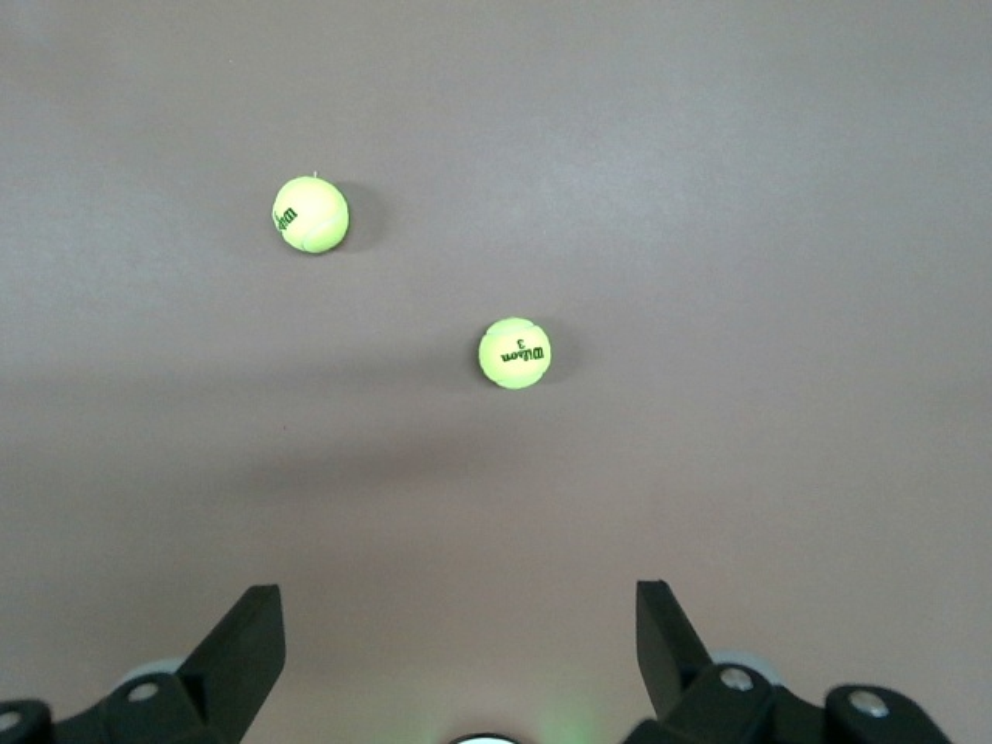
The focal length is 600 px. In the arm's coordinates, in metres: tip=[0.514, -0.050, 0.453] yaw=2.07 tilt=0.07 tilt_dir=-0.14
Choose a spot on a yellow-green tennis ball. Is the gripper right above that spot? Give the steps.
Yellow-green tennis ball: pixel (515, 347)
Going straight down, the gripper lands at: (501, 364)
Offset right in the picture ≈ 0.013 m
Offset up in the picture ≈ 0.016 m
Picture right, in the arm's axes = (cos(yaw), sin(yaw)) = (cos(2.07), sin(2.07)) = (-0.479, 0.878)
Picture up, in the arm's axes = (-sin(yaw), cos(yaw)) = (-0.878, -0.479)
Move = offset right · picture right + offset up · picture up = 0.013 · (-0.479, 0.878) + 0.016 · (-0.878, -0.479) = (-0.020, 0.004) m
Goal = tip + move = (0.514, -0.050) + (-0.020, 0.004) = (0.494, -0.046) m
Distance to move = √((-0.020)² + 0.004²) = 0.02040 m
Lined up (within 0.02 m)? 0.02040 ≥ 0.02, so no
